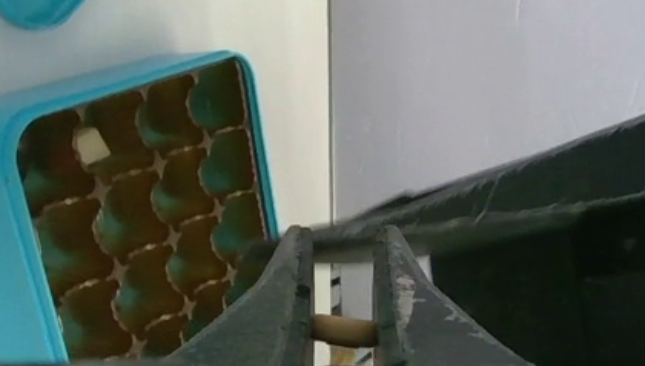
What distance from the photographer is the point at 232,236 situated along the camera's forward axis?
430mm

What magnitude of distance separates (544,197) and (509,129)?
50.2 cm

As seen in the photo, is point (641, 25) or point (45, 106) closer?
point (45, 106)

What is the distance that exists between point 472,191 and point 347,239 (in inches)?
2.15

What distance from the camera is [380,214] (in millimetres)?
178

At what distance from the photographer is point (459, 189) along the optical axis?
17.4cm

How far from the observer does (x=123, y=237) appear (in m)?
0.351

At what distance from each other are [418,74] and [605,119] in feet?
0.631

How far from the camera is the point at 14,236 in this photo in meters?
0.281

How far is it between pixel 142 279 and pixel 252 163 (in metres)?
0.112

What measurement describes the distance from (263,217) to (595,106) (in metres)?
0.349

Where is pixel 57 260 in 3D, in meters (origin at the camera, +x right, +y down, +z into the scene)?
(-0.125, 0.036, 0.322)

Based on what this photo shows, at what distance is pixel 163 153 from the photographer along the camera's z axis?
37.8 centimetres

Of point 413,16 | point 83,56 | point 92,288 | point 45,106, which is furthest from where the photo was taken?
point 413,16

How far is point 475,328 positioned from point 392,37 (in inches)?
25.07

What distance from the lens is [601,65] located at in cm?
60.4

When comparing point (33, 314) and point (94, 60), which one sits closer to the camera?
point (33, 314)

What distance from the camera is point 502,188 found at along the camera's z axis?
171mm

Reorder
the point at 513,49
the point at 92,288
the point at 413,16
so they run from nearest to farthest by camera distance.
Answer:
the point at 92,288 → the point at 513,49 → the point at 413,16

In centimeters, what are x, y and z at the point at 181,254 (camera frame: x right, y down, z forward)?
(-8.1, 4.1, 39.0)

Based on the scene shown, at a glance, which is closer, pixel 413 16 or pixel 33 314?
pixel 33 314

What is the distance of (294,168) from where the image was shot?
58.7 cm

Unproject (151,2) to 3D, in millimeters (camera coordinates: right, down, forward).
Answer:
(-108, -114, 421)
